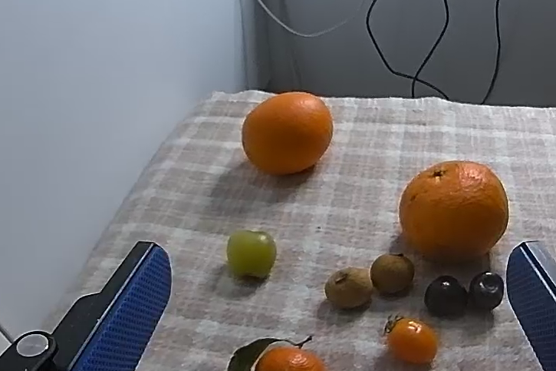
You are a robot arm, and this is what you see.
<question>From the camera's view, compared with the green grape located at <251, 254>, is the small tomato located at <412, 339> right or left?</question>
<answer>right</answer>
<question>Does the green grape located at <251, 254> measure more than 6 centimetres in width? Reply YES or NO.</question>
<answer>NO</answer>
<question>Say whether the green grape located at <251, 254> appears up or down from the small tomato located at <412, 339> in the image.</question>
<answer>up</answer>
